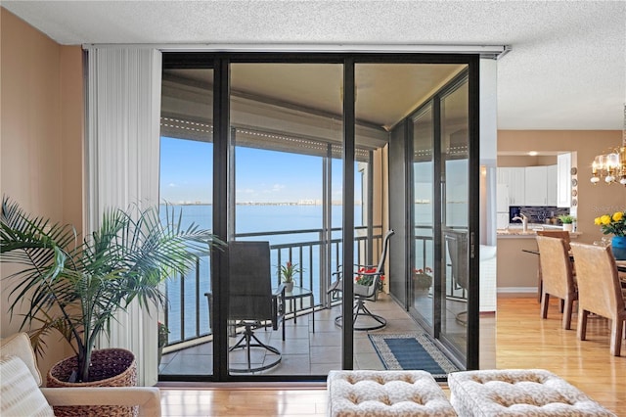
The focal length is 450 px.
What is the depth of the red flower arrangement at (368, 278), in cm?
341.8
